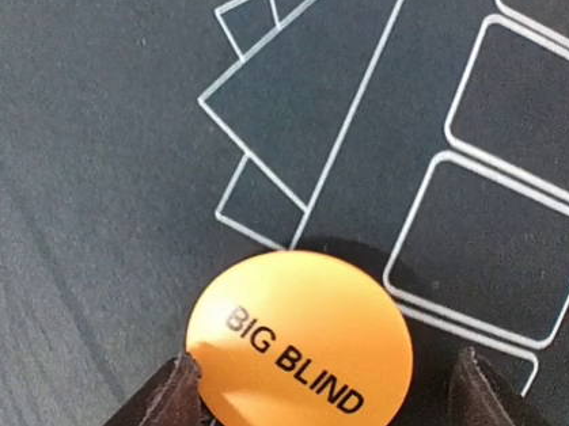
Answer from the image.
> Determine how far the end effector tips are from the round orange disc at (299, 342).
about 1.6 cm
